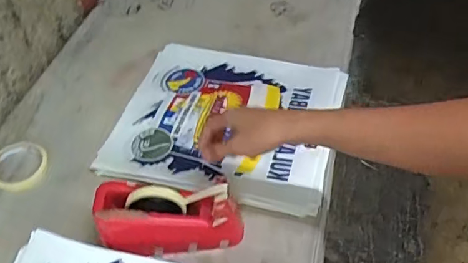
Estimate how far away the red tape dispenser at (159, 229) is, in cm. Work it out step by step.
Endpoints: (93, 216), (242, 221)
Physical span ~ 21.2 cm
Span in the image = sqrt((242 - 93)**2 + (221 - 216)**2) = 149 px
Focal length ~ 450 px
Distance from the camera = focal length * physical span / span in the image = 450 * 21.2 / 149 = 64.0 cm
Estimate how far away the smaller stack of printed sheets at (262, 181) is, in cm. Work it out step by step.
Endpoints: (96, 154), (321, 200)
Physical span ~ 42.8 cm
Span in the image = sqrt((321 - 96)**2 + (200 - 154)**2) = 230 px
Distance from the camera = focal length * physical span / span in the image = 450 * 42.8 / 230 = 83.7 cm
